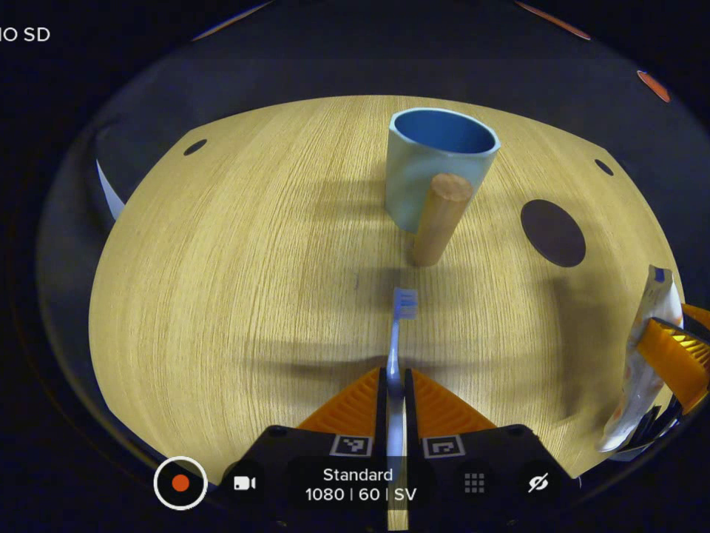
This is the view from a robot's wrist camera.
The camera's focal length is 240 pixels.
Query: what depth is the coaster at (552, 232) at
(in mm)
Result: 179 mm.
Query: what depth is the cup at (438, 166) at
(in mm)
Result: 123 mm.
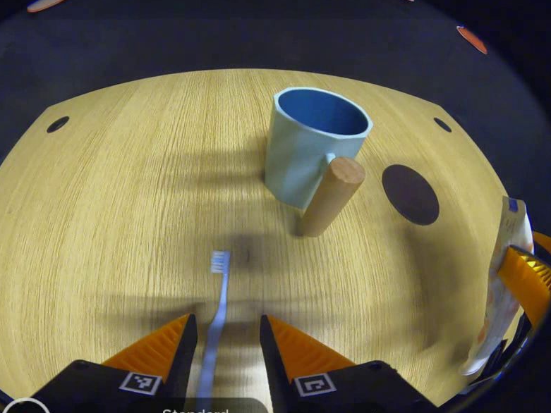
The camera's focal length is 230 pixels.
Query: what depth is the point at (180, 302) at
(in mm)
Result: 139 mm.
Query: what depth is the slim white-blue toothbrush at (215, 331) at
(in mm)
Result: 132 mm.
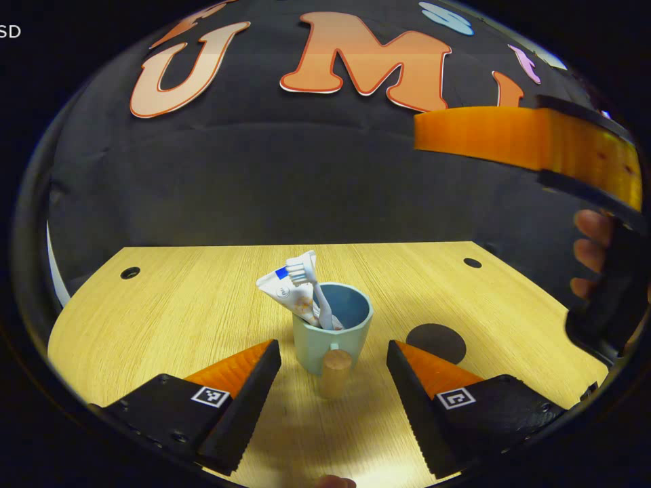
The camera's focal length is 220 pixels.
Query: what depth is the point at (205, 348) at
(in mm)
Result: 227 mm.
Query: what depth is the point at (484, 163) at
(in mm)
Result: 448 mm.
